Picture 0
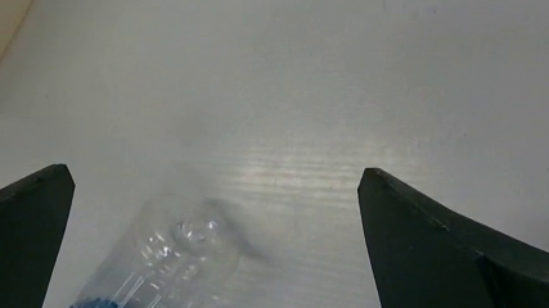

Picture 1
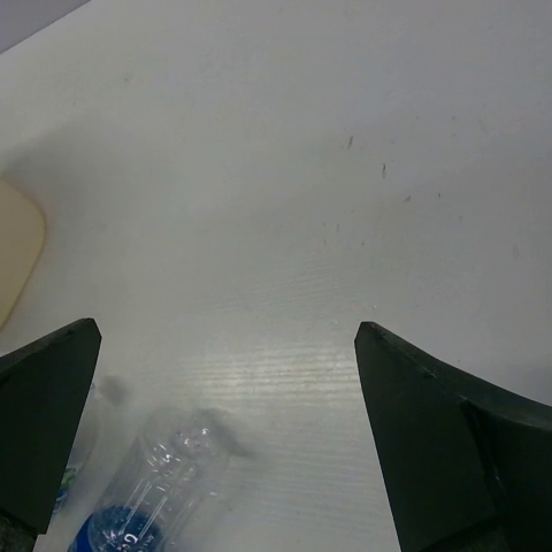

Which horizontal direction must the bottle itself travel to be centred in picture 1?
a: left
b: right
b: right
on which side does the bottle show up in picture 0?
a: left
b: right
a: left
